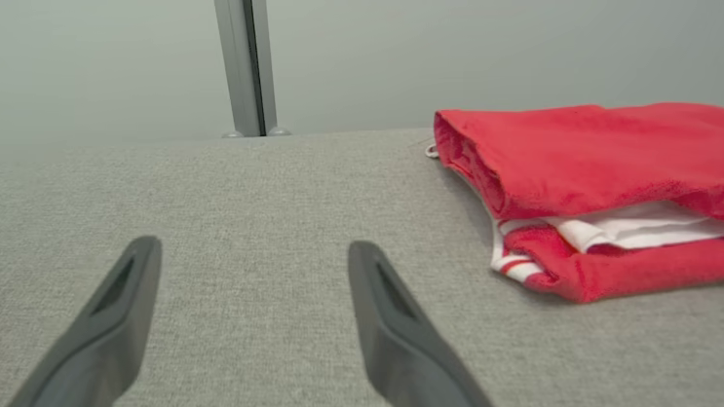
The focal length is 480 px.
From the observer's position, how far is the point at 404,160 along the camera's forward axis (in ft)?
1.153

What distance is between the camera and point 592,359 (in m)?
0.203

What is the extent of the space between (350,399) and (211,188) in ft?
0.601

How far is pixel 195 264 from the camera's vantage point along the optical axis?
23.7cm

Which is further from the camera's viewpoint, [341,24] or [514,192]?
[341,24]

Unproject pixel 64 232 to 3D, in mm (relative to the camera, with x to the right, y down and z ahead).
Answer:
(-179, 17, 261)

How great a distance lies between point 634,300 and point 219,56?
1.835ft

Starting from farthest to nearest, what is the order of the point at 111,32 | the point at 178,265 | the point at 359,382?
1. the point at 111,32
2. the point at 178,265
3. the point at 359,382

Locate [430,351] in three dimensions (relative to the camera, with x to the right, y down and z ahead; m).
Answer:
(0.011, 0.024, 0.080)

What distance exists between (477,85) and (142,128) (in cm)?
47.6

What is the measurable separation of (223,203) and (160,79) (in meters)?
0.440

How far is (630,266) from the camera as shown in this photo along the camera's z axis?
0.234 meters

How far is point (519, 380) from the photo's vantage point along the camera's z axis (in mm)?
192

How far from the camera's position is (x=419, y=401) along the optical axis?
7.4 cm

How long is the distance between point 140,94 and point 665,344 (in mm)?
654

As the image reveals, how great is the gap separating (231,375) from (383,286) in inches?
4.62

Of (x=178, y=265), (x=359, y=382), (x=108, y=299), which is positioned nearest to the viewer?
(x=108, y=299)

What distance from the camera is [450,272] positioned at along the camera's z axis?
240mm

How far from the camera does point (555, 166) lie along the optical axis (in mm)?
262

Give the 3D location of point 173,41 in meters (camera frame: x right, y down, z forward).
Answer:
(-0.251, -0.221, 0.616)

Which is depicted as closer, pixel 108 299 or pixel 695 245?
pixel 108 299

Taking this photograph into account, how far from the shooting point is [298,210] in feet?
0.935

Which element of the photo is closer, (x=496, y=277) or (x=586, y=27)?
(x=496, y=277)
